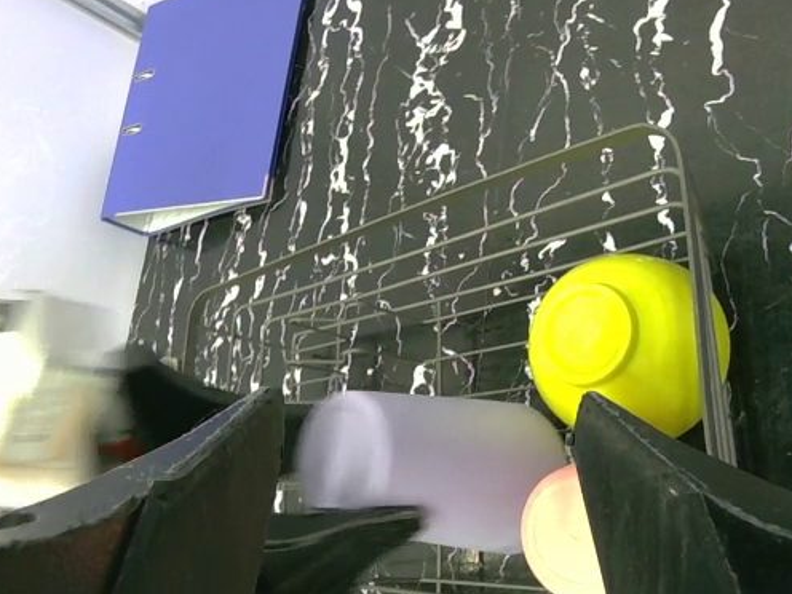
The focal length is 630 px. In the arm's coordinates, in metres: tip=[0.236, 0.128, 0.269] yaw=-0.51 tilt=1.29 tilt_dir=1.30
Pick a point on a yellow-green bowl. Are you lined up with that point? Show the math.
Yellow-green bowl: at (612, 331)
Spot straight below the gripper: (734, 475)
Error right in the picture ≈ -0.023 m
Error up in the picture ≈ 0.066 m
Picture right, in the arm's axes = (cos(yaw), sin(yaw)) = (cos(-0.51), sin(-0.51)) = (0.873, -0.488)
Picture up, in the arm's axes = (-sin(yaw), cos(yaw)) = (0.488, 0.873)
Move = error right · picture right + error up · picture up = -0.023 · (0.873, -0.488) + 0.066 · (0.488, 0.873) = (0.012, 0.069) m
New position = tip + move = (0.236, 0.128) + (0.012, 0.069) = (0.248, 0.197) m
Distance to move = √(0.012² + 0.069²) = 0.070 m
Lined up (within 0.02 m)? 0.070 ≥ 0.02, so no
